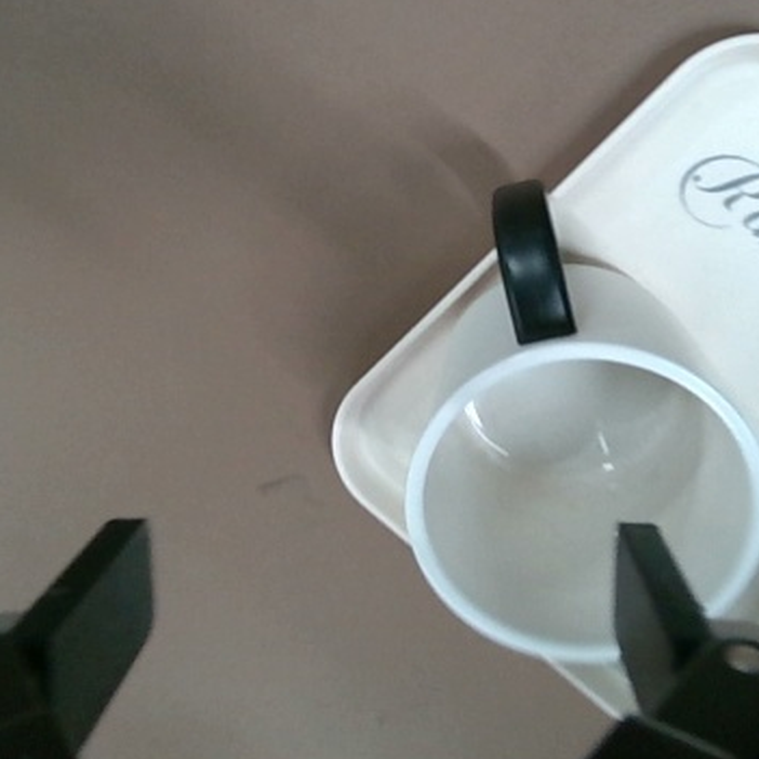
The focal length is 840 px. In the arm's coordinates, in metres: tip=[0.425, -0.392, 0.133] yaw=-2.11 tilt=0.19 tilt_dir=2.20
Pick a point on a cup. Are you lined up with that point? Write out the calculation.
Cup: pixel (587, 515)
Going straight down, the gripper lands at: (410, 442)
Gap right in the picture ≈ 0.054 m
Gap up in the picture ≈ -0.061 m
Picture right, in the arm's axes = (cos(yaw), sin(yaw)) = (cos(-2.11), sin(-2.11)) = (-0.513, -0.858)
Picture up, in the arm's axes = (-sin(yaw), cos(yaw)) = (0.858, -0.513)
Move = gap right × picture right + gap up × picture up = 0.054 × (-0.513, -0.858) + (-0.061) × (0.858, -0.513) = (-0.080, -0.015) m
New position = tip + move = (0.425, -0.392) + (-0.080, -0.015) = (0.345, -0.407) m
Distance to move = √((-0.080)² + (-0.015)²) = 0.081 m
Lined up (within 0.02 m)? 0.081 ≥ 0.02, so no
